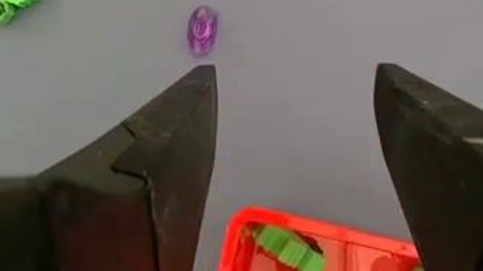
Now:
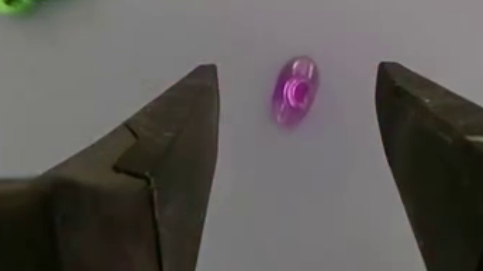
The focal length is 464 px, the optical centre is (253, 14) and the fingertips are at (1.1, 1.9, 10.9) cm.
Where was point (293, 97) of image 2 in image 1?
[200, 32]
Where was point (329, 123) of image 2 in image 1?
[234, 47]
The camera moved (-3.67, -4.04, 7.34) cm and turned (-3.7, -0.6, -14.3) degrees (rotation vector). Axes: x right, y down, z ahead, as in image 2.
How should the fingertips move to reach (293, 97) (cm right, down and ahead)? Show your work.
Same point in image 1: (200, 32)
Lens distortion: small
With the camera's turn undone = (200, 32) rotated by (3.7, 0.6, 14.3) degrees = (206, -11)
Disparity in y = -11 - 97 = -108 px
Pixels from centre = -11 - 14 = -25 px
Depth = (focal length * move down - pixels from centre * move ahead) / disparity = (464 * (-4.04) - (-25) * 7.34) / (-108) = (-1874.56 - (-183.5)) / (-108) = -1691.06 / (-108) = 15.7 cm
Right of the camera = (x - centre x) * depth / focal length = (293 - 253) * 15.7 / 464 = 1.4 cm
Down from the camera = (y - centre y) * depth / focal length = (97 - 14) * 15.7 / 464 = 2.8 cm
Offset = (right, down, depth) - fingertips = (1.4, 2.8, 15.7) - (1.1, 1.9, 10.9) = (0.3, 0.9, 4.8) cm
Would the fingertips close on that exact spot? no
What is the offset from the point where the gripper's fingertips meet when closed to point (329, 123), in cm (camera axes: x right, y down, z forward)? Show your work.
Same point in image 1: (234, 47)
Lens distortion: small
With the camera's turn undone = (234, 47) rotated by (3.7, 0.6, 14.3) degrees = (235, 12)
Disparity in y = 12 - 123 = -111 px
Pixels from centre = 12 - 14 = -2 px
Depth = (focal length * move down - pixels from centre * move ahead) / disparity = (464 * (-4.04) - (-2) * 7.34) / (-111) = (-1874.56 - (-14.68)) / (-111) = -1859.88 / (-111) = 16.8 cm
Right of the camera = (x - centre x) * depth / focal length = (329 - 253) * 16.8 / 464 = 2.8 cm
Down from the camera = (y - centre y) * depth / focal length = (123 - 14) * 16.8 / 464 = 3.9 cm
Offset = (right, down, depth) - fingertips = (2.8, 3.9, 16.8) - (1.1, 1.9, 10.9) = (1.7, 2.0, 5.9) cm
Would the fingertips close on that exact spot? no
